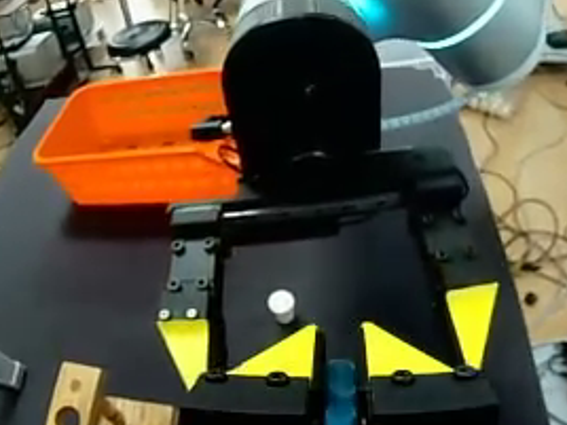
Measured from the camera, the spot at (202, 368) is 5.9 inches away.
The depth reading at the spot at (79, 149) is 21.8 inches.
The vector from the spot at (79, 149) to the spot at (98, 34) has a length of 107.3 inches.
